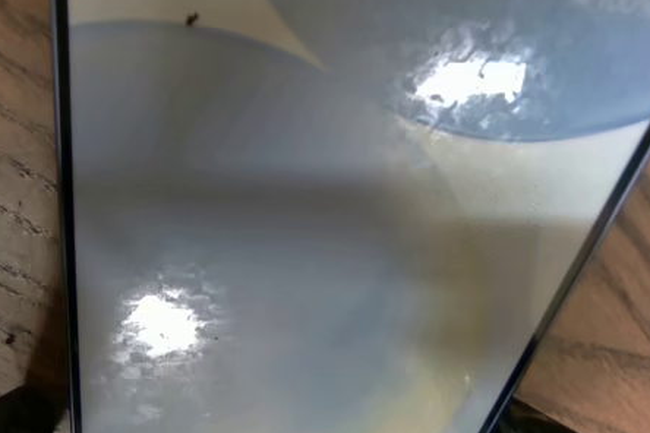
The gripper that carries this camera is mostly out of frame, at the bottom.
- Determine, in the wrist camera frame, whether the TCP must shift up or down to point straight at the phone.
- That's a move up.
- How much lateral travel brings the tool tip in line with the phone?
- Roughly 0.5 inches right.
